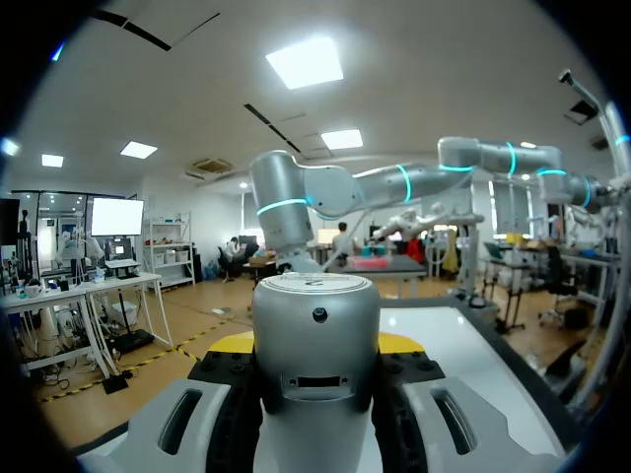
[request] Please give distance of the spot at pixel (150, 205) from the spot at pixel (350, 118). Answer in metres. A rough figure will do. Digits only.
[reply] 4.4
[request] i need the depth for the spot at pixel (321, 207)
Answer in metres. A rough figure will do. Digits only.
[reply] 0.4
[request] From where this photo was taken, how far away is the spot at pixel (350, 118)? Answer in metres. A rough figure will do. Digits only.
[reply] 2.5
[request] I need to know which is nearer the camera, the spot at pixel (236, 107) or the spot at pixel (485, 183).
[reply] spot at pixel (236, 107)
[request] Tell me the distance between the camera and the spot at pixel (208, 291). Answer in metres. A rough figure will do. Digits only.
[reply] 3.7
